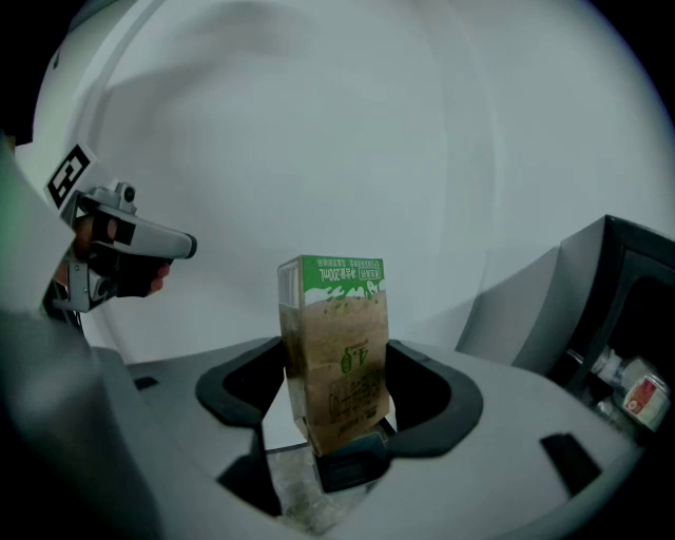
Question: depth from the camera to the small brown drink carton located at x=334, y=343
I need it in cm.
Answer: about 6.6cm

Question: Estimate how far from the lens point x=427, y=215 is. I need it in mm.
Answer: about 402mm

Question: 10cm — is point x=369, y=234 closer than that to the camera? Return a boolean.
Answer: false

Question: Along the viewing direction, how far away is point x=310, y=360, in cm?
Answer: about 6.0cm

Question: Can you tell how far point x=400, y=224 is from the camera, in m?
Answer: about 0.372m

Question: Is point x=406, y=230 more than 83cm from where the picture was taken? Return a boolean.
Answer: false

